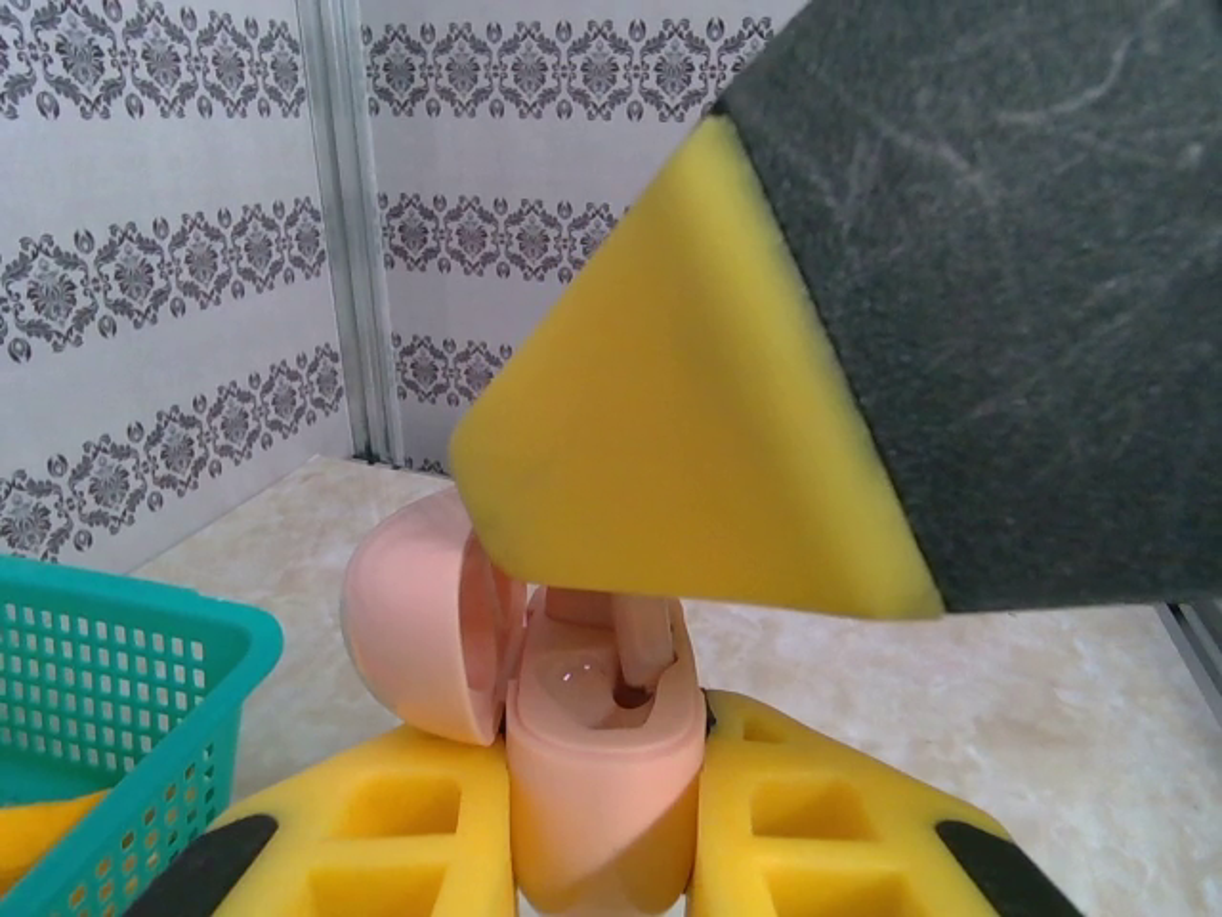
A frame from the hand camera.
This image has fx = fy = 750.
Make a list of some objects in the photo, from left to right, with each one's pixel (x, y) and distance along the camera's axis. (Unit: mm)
- green plastic basket: [138, 690], 351 mm
- yellow object: [403, 822], 71 mm
- yellow object: [684, 419], 52 mm
- yellow object: [797, 820], 70 mm

